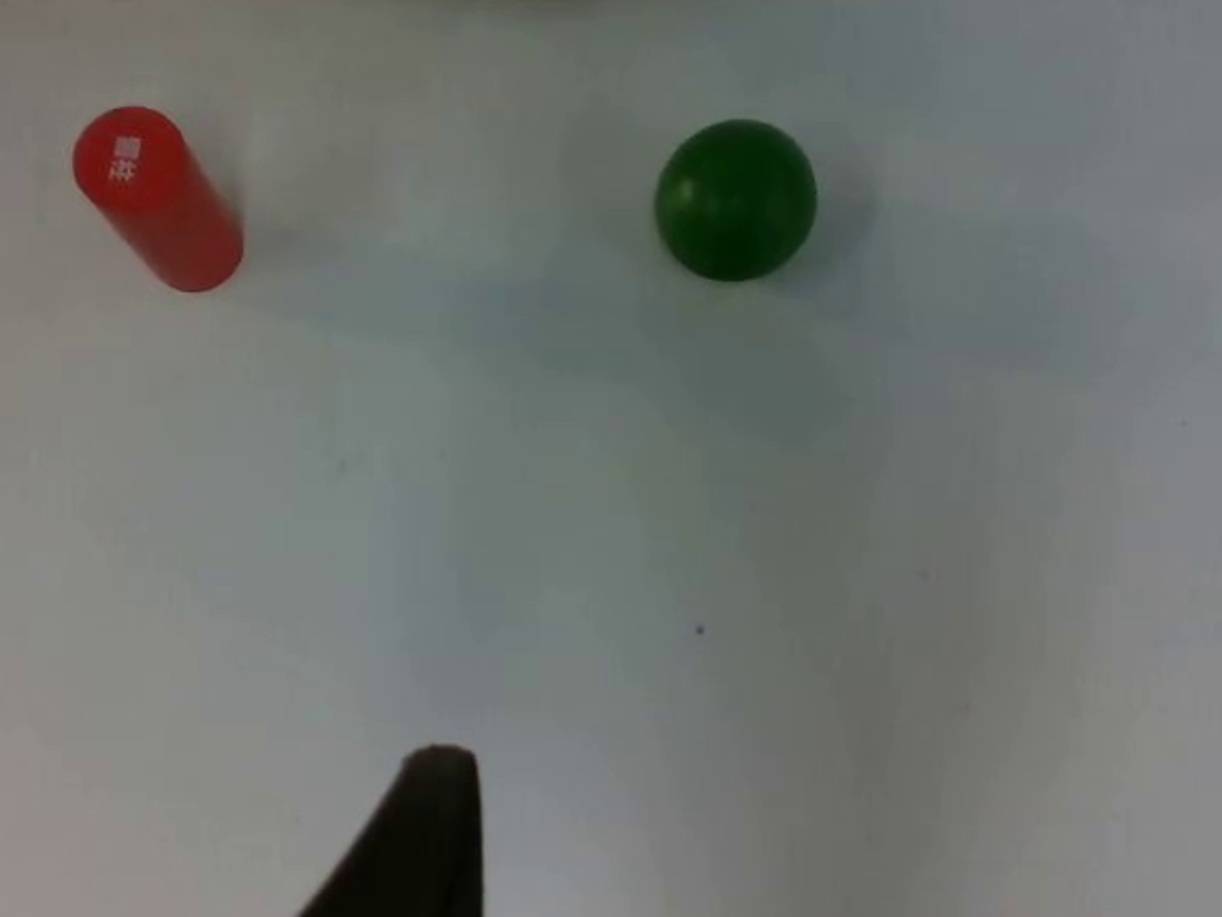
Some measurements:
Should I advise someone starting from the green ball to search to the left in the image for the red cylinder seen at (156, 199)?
Yes
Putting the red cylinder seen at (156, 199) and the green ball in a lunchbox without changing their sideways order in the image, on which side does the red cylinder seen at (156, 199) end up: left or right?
Left
